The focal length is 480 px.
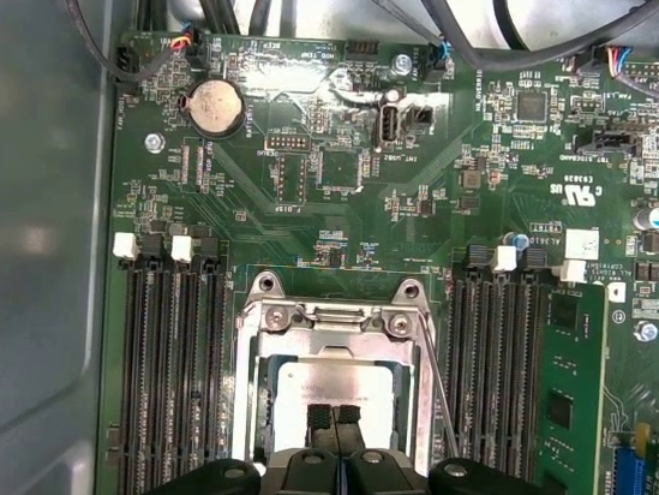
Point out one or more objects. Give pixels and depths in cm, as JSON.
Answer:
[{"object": "thin metal locking lever", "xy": [445, 409], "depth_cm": 18.5}, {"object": "case wall", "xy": [12, 248], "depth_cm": 12.5}, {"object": "cpu cover", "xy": [329, 322], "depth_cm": 17.9}]

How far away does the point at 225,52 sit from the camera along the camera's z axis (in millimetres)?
183

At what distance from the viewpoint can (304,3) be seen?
0.198m

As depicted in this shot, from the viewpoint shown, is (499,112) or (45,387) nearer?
(45,387)

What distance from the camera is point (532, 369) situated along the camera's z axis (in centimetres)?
18.4

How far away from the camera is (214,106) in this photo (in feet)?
0.580

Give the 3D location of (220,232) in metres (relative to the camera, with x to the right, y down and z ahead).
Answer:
(-0.042, -0.006, 0.183)

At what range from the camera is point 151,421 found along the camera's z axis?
0.589 ft

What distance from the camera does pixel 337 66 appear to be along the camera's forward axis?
18.5 centimetres

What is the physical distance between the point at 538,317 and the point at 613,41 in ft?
0.395

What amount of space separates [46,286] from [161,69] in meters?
0.093

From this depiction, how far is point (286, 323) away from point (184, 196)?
6.3 cm

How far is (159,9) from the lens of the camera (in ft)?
0.639

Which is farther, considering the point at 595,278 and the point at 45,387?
the point at 595,278

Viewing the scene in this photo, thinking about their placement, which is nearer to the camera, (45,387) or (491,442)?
(45,387)

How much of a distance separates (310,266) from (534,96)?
0.110 m

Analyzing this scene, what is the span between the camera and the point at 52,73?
0.140 m

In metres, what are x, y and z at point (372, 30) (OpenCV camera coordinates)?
(0.018, -0.091, 0.198)
